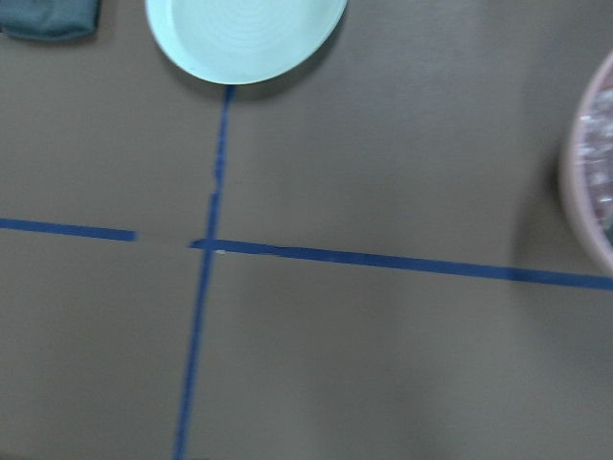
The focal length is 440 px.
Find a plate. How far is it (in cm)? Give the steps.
Position in the image: (228, 42)
Endpoints: (157, 42), (323, 42)
Size in pixels = 323 - 157 = 166 px
Physical size: about 15.3 cm
Distance = focal length * physical size / size in pixels = 440 * 15.3 / 166 = 40.6 cm
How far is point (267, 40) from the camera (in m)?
0.397
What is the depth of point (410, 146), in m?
0.372
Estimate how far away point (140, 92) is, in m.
0.422
